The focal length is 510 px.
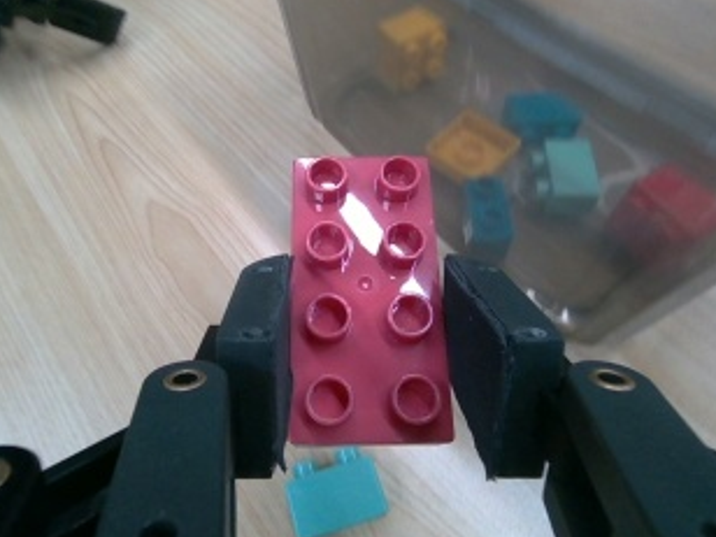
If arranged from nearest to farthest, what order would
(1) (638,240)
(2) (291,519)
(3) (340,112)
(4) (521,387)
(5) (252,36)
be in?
(4) (521,387) < (1) (638,240) < (2) (291,519) < (3) (340,112) < (5) (252,36)

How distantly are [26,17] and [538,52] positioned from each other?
289 millimetres

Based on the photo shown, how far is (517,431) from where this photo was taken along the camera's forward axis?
0.074 meters

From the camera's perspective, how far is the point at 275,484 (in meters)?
0.184

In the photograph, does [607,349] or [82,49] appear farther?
[82,49]

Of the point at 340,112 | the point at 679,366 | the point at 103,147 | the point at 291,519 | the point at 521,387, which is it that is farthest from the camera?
the point at 103,147

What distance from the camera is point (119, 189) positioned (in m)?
0.256

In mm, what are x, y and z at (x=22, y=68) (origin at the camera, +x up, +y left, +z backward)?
(129, 216, -309)

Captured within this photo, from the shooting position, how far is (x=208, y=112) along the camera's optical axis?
28.0 centimetres

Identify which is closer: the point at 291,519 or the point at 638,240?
the point at 638,240

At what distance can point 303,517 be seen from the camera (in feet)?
0.542

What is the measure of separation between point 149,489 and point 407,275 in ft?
0.213

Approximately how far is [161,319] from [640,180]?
0.611 feet

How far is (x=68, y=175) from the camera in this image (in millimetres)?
262

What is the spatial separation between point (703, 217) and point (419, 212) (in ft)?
0.209

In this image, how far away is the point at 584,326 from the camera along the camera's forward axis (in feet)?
0.629

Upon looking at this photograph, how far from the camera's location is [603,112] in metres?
0.102

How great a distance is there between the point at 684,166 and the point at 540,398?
0.180 ft

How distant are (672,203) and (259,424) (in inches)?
4.13

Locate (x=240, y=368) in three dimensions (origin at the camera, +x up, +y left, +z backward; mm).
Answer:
(-14, 17, -70)

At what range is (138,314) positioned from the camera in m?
0.220

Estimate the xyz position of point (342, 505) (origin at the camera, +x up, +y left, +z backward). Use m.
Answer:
(-0.078, 0.005, -0.167)

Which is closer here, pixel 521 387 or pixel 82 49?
pixel 521 387
